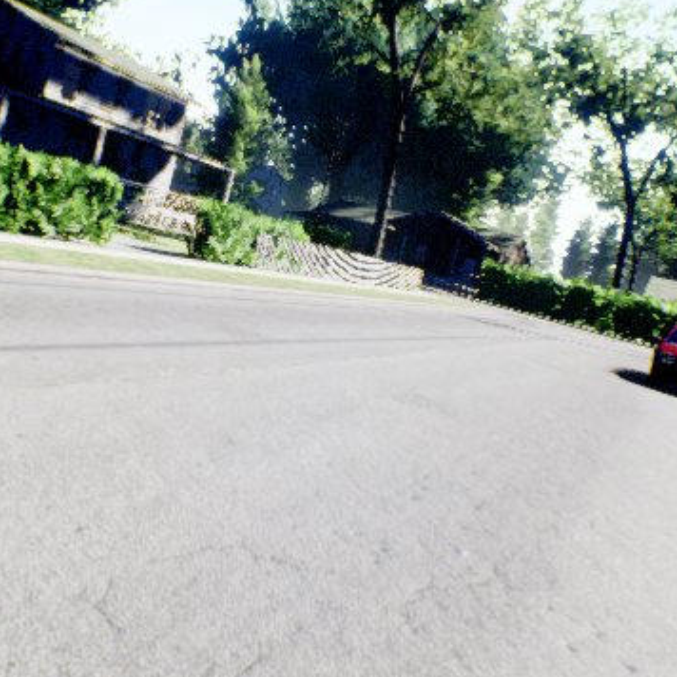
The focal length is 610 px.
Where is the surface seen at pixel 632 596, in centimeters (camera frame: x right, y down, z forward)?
(155, 135, 363)

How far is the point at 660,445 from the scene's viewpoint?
8.22 meters

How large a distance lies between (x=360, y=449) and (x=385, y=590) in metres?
1.86

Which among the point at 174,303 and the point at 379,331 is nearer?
the point at 174,303

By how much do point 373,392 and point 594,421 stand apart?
141 inches

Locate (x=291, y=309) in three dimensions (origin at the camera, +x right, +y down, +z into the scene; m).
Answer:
(-0.99, -0.65, 12.33)

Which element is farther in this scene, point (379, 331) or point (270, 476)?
point (379, 331)

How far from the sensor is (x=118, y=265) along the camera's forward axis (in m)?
11.1

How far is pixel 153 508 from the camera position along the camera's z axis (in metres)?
3.02

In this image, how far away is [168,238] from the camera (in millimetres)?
24902

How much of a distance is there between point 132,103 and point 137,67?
4.34 meters

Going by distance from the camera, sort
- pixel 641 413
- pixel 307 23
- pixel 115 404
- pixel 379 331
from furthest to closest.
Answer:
pixel 307 23, pixel 379 331, pixel 641 413, pixel 115 404

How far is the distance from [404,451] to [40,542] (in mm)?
3068

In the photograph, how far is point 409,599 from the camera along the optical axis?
2924mm

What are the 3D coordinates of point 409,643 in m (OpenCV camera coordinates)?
(0.26, 1.18, 2.61)

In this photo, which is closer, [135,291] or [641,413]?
[135,291]

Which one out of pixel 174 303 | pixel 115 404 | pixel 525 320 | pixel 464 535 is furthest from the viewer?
pixel 525 320

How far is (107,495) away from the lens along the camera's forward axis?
3.01 meters

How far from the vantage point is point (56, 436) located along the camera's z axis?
11.4 feet

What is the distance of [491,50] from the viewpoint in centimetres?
3293

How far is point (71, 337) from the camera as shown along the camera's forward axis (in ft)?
18.5

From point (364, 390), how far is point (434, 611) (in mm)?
3964

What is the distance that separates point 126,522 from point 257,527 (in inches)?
25.7
